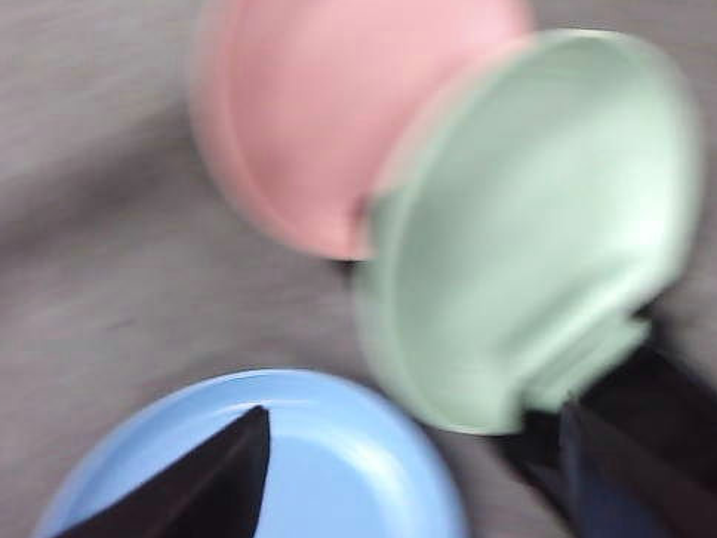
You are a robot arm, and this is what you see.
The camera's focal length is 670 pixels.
How far is the surface at column 437, row 405 from me, looking through this camera? Answer: 32.0 cm
How much further from the camera does the surface at column 270, row 369 appear to be than the surface at column 240, row 464? Answer: 25.7 cm
Which one is farther, camera-wise: the surface at column 654, row 491 or the surface at column 249, row 316? Answer: The surface at column 249, row 316
Judge whether the surface at column 310, row 163 lies more than 24 cm away from the camera. True or false? Answer: True
Find the depth of the surface at column 67, row 486. Answer: 36.7 cm
